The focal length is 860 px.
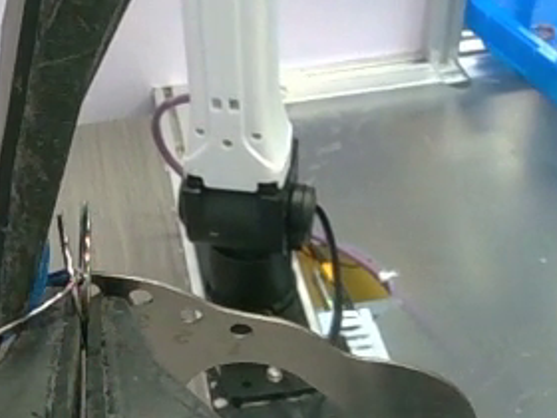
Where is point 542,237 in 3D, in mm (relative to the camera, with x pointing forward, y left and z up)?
(736, -201, -23)

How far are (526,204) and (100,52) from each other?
0.692 m

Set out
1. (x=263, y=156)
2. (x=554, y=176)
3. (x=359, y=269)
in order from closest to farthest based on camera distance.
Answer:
(x=263, y=156) → (x=359, y=269) → (x=554, y=176)

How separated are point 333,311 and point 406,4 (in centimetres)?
37.6

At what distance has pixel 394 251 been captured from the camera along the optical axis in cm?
72.1

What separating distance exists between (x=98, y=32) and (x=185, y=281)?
23.45 inches

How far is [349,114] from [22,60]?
2.532ft

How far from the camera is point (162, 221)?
29.63 inches

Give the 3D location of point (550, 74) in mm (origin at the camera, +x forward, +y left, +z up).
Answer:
(854, -240, 123)

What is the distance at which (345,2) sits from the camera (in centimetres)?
88.2

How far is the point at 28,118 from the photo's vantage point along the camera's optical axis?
108mm

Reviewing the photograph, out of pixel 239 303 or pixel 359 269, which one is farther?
pixel 359 269

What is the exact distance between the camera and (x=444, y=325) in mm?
663

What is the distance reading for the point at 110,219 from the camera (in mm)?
755

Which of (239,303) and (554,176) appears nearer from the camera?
(239,303)

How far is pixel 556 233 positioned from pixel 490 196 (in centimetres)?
6.2

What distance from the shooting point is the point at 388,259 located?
0.713 m

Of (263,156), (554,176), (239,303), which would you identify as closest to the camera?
(263,156)

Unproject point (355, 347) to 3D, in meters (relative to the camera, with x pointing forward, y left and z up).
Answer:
(0.644, -0.051, -0.099)

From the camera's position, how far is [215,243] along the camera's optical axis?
1.907 feet

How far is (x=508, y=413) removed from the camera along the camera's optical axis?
0.605 m

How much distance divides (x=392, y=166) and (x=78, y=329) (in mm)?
701

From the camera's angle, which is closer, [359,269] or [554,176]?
[359,269]
